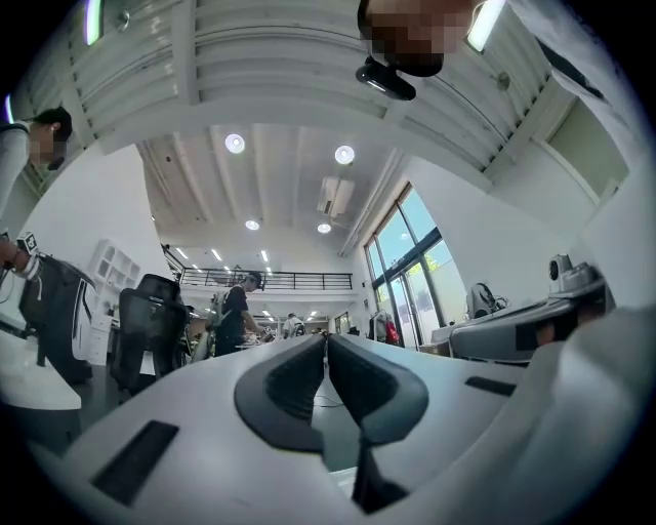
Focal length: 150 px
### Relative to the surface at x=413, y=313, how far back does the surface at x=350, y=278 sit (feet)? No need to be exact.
10 ft farther.

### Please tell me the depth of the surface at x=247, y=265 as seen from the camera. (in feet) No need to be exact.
Maybe 23 ft.

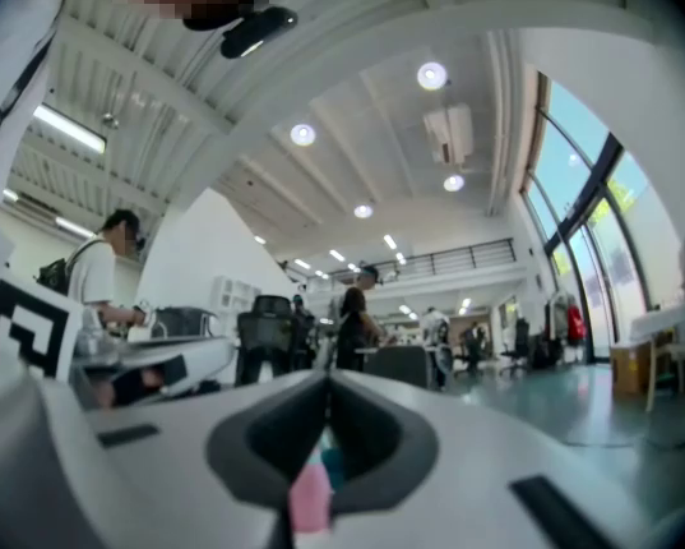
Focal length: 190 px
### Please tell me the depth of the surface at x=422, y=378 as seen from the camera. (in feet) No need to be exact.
Maybe 3 ft.

